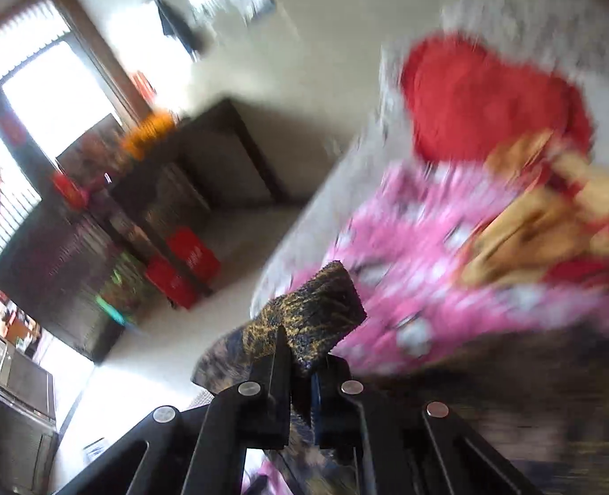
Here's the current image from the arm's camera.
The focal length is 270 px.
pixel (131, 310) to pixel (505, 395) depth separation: 144.2 cm
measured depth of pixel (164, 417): 5.7 cm
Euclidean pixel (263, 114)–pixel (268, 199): 60.7 cm
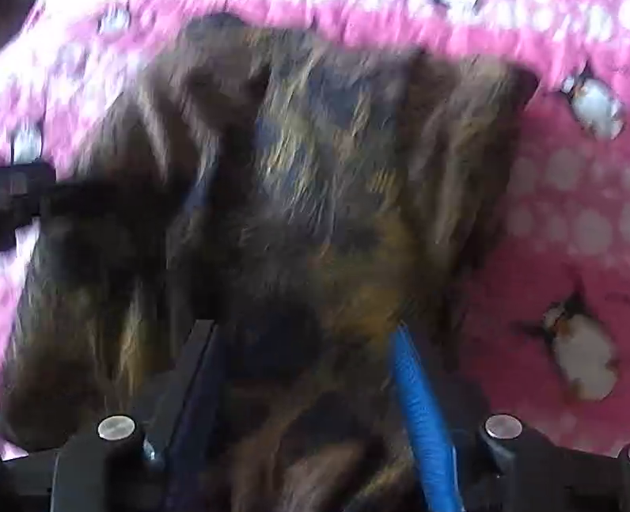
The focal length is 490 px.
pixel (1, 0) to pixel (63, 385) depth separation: 158.9 cm
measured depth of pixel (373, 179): 17.4 cm
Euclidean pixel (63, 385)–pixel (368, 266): 13.8 cm
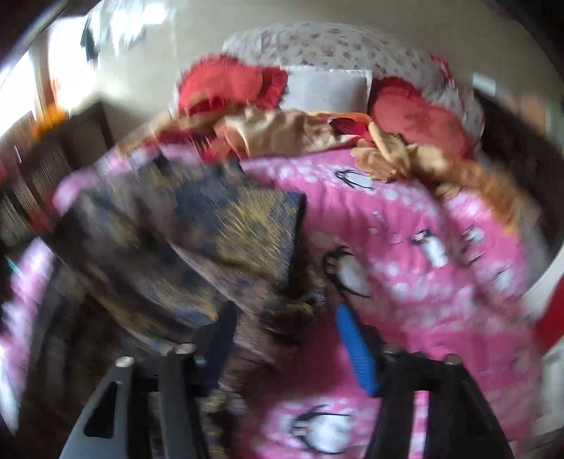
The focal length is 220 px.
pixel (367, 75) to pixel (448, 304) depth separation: 33.2 cm
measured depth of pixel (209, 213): 19.3 cm
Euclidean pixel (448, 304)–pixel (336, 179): 19.5 cm
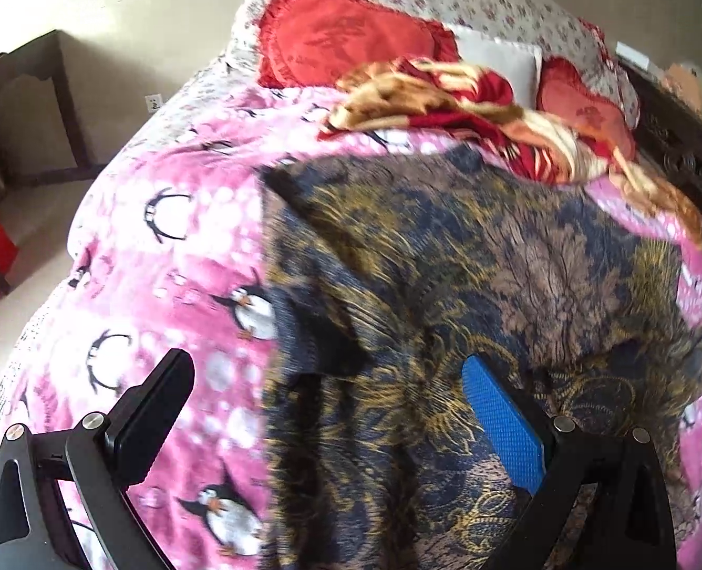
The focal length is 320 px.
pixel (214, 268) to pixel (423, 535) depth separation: 8.1 cm
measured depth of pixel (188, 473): 14.6 cm
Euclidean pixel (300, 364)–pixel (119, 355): 12.5 cm
